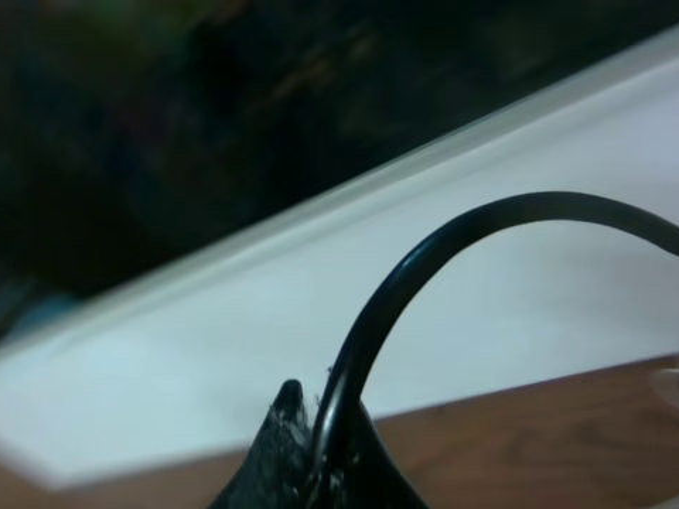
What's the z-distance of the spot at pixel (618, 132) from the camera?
Approximately 42.9cm.
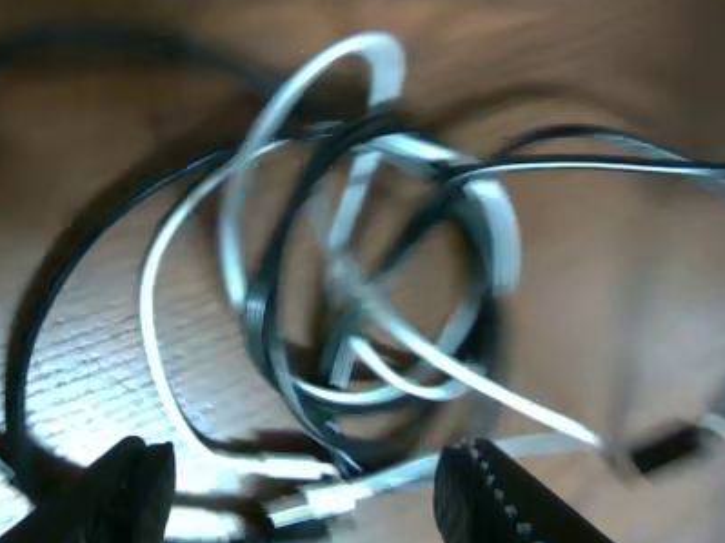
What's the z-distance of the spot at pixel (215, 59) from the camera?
Approximately 15.0cm.
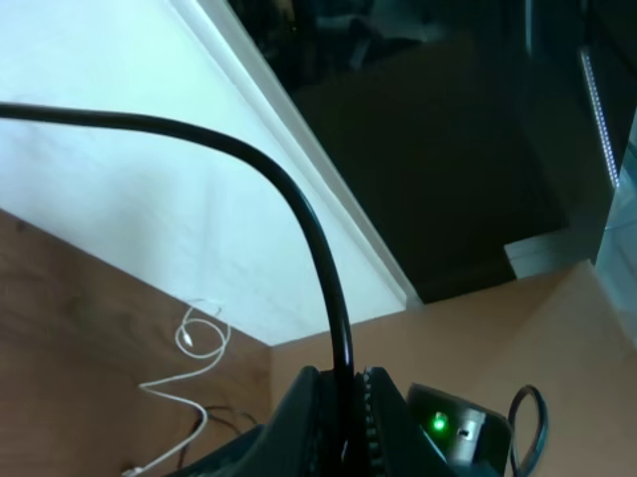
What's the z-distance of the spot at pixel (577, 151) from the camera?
Approximately 69.0cm.
